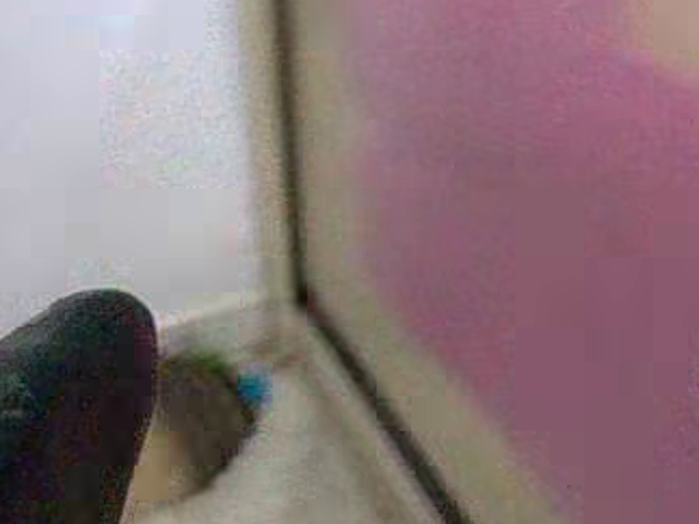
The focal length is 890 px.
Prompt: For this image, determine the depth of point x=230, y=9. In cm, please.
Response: 91.3

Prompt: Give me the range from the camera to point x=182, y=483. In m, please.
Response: 0.950

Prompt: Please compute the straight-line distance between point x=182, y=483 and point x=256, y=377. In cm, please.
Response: 17.7

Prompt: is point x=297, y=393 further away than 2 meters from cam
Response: Nope

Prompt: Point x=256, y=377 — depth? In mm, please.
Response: 1082

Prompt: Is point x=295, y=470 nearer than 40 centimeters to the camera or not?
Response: Nope

